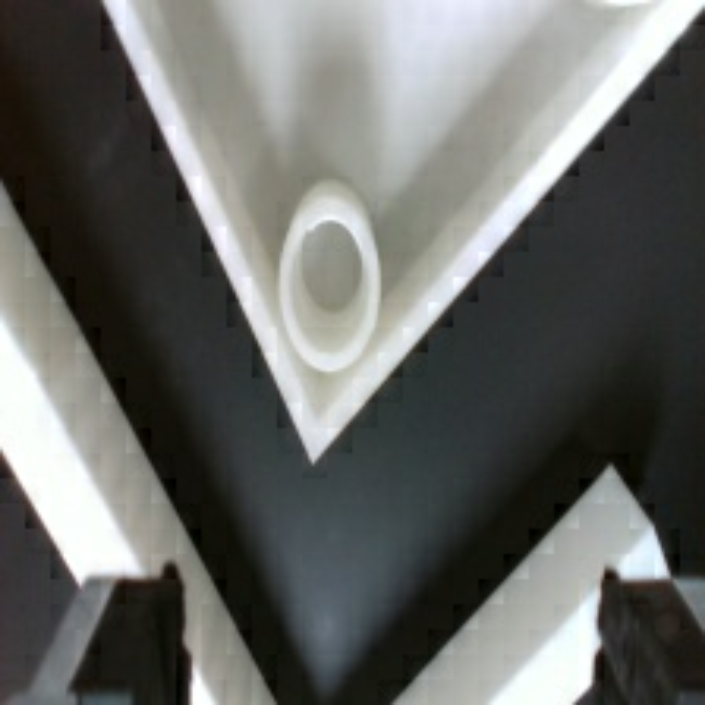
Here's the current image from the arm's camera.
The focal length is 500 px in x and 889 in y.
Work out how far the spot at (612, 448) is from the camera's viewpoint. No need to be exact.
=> It's roughly 20 cm from the lens.
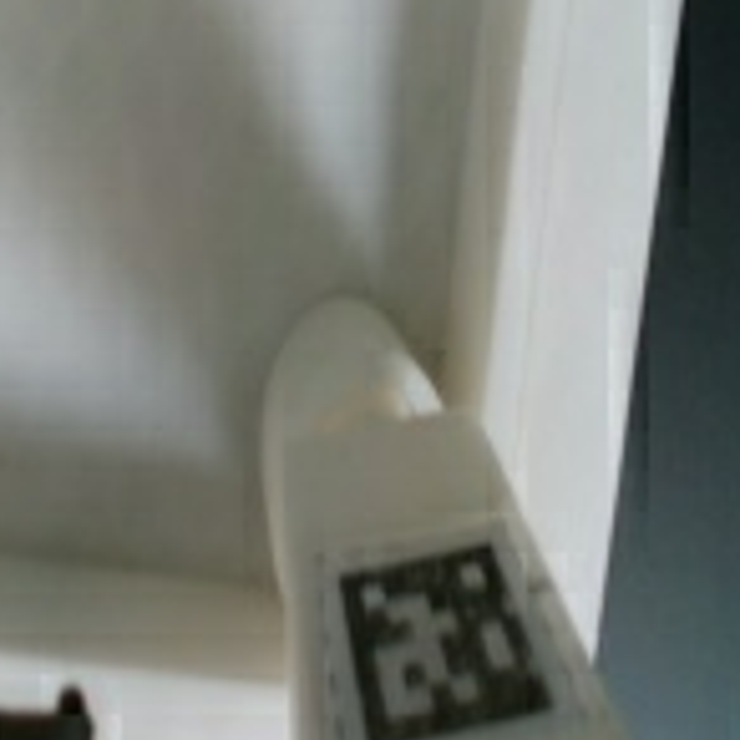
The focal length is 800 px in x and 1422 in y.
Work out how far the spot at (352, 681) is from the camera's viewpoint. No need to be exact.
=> It's roughly 9 cm from the lens.
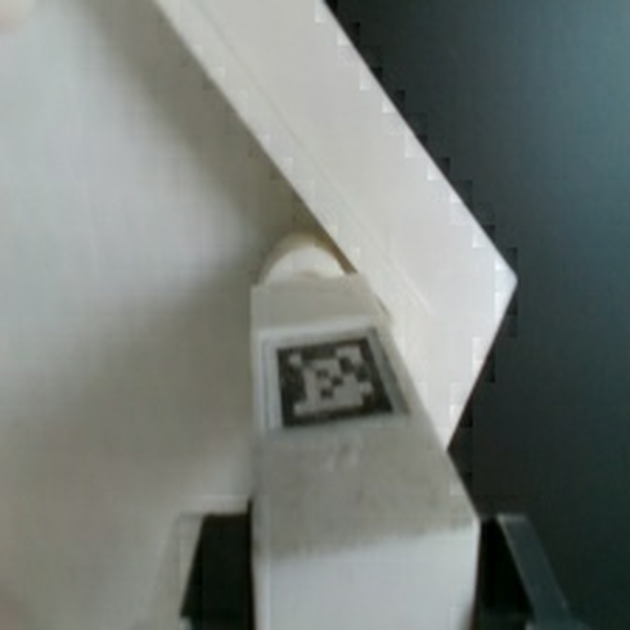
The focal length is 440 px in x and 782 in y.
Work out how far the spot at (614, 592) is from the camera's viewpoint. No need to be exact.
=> It's roughly 18 cm from the lens.
